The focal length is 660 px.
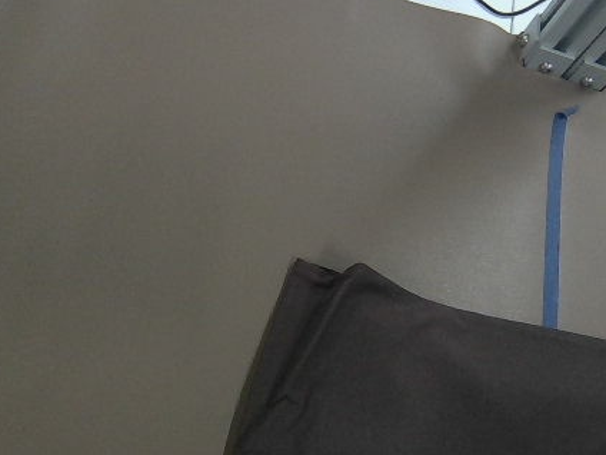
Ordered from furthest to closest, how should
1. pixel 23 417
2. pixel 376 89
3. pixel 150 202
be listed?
pixel 376 89, pixel 150 202, pixel 23 417

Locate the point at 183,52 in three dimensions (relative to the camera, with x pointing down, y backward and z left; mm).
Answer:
(-109, -418, 74)

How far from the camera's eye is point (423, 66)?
0.454m

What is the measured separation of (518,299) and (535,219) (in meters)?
0.059

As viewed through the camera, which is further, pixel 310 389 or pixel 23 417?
pixel 310 389

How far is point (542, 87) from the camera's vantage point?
46.9 cm

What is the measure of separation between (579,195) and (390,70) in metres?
0.151

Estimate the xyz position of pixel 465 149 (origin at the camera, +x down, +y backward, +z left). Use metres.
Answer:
(-0.051, -0.432, -0.106)

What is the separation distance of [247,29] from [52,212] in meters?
0.173

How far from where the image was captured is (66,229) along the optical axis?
0.355 m

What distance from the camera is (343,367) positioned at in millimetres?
353

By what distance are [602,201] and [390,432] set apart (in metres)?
0.221

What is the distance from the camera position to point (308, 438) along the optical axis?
334 millimetres

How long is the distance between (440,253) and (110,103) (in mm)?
213

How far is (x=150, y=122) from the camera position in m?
0.392

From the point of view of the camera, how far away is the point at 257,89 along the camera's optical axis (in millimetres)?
418

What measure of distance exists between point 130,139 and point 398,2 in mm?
219

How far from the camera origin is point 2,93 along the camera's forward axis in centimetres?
38.0

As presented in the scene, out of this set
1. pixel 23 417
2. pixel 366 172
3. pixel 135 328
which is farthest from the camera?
pixel 366 172

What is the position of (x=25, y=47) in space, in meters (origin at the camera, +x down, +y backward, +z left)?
(-0.104, -0.395, 0.161)

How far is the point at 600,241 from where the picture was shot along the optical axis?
42.5 centimetres

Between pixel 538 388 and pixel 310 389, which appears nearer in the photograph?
pixel 310 389

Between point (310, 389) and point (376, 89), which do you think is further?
point (376, 89)
